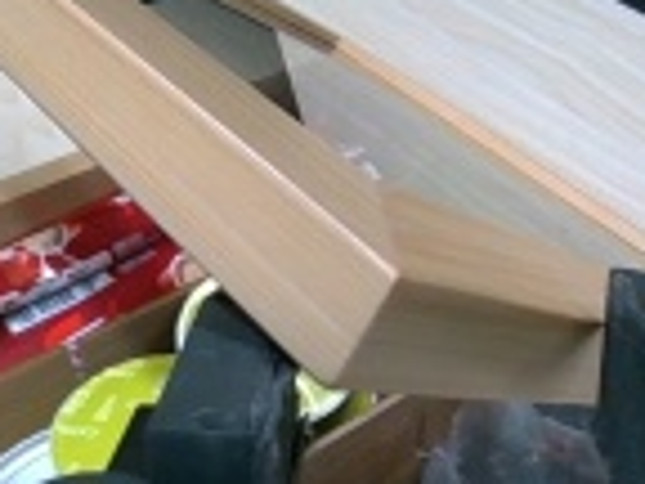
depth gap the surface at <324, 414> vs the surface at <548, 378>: 7 in
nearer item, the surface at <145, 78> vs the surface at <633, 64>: the surface at <145, 78>
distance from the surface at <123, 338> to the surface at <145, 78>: 7 in
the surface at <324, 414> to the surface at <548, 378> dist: 7 in
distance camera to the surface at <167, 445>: 3 in
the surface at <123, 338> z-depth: 11 in
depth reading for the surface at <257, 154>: 4 in
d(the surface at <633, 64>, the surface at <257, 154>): 19 in
